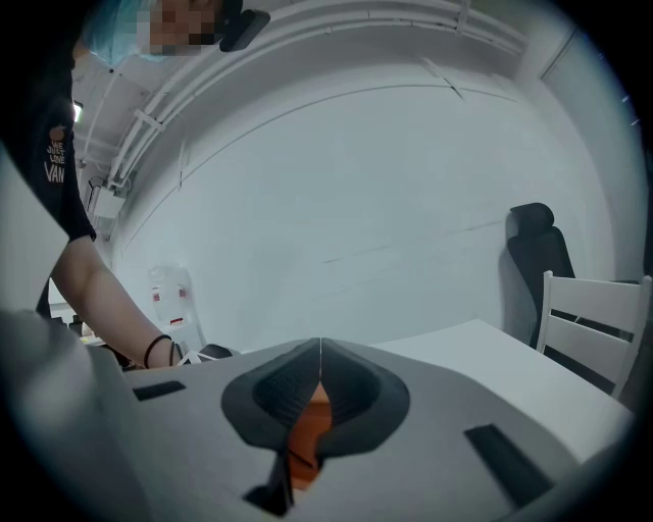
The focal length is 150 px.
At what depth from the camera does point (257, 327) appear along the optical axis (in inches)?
32.39

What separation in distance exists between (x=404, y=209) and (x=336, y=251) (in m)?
0.39

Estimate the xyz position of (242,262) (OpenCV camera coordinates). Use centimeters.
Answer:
(-49.2, 0.8, 84.5)

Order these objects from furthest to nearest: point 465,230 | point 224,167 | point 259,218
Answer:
point 224,167, point 259,218, point 465,230

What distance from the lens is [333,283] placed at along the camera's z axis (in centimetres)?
73.4

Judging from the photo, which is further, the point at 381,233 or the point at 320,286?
the point at 320,286

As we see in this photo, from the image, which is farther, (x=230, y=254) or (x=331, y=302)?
(x=230, y=254)

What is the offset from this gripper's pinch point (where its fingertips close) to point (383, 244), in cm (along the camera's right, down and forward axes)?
(27.2, -13.2, 58.2)

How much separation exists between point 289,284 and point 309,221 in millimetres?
341

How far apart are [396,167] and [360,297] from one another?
0.67 m

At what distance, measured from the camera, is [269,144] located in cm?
82.4

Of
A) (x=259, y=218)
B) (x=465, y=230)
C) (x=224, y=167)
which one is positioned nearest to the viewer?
(x=465, y=230)

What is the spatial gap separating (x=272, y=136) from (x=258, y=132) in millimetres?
155

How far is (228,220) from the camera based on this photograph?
87.4cm

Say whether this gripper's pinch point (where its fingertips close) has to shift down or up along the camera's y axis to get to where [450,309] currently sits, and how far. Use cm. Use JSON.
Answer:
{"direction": "down", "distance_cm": 18.2}

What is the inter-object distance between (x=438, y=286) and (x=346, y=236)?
1.654 feet

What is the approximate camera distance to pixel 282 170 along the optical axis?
2.624 ft

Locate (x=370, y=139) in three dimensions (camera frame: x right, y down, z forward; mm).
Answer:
(247, -669, 698)

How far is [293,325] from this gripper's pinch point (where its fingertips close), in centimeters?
74.8

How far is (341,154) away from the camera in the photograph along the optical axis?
73.1cm

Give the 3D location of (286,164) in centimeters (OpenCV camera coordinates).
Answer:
(-22.9, -56.0, 79.5)

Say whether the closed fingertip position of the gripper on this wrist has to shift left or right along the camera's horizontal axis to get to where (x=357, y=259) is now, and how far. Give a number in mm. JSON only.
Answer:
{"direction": "right", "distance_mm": 155}

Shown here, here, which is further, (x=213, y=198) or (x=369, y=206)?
(x=213, y=198)

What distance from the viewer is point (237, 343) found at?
85.9cm

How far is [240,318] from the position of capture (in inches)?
33.44

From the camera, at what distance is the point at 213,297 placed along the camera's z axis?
35.40 inches

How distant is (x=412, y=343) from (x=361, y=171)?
771 millimetres
